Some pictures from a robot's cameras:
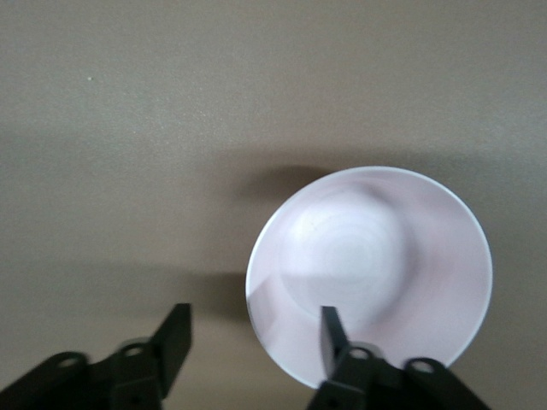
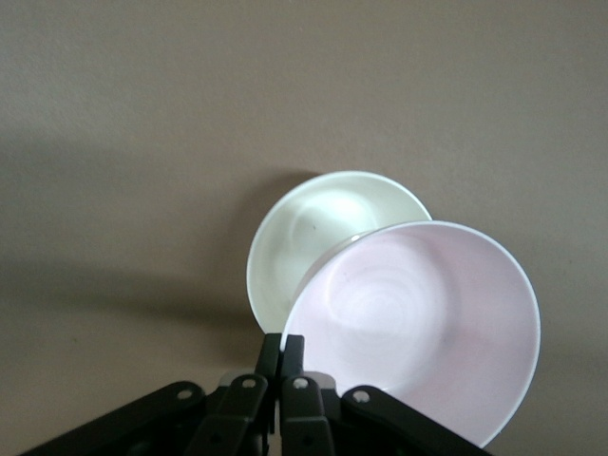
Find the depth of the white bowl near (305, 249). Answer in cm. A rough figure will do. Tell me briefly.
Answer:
23 centimetres.
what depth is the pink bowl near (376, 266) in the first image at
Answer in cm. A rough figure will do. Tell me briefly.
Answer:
20 centimetres, roughly.
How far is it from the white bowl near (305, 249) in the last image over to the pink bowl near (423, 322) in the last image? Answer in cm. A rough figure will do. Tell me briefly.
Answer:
Roughly 8 centimetres.
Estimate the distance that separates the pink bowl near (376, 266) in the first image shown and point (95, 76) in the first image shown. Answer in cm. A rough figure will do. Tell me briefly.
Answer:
Around 20 centimetres.
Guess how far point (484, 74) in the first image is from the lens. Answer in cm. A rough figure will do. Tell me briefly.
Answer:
Roughly 19 centimetres from the viewpoint.
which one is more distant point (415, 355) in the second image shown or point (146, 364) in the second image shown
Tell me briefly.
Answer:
Point (146, 364) in the second image shown lies farther out.
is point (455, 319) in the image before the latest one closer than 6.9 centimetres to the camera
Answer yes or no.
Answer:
No
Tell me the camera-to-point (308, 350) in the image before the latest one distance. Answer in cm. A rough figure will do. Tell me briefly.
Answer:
Somewhere near 17 centimetres.
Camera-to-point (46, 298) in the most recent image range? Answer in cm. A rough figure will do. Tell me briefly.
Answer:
About 21 centimetres.
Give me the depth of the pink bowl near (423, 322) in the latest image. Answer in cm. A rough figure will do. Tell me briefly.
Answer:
About 19 centimetres from the camera.
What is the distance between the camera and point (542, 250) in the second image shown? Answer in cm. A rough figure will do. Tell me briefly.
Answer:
Maybe 28 centimetres.
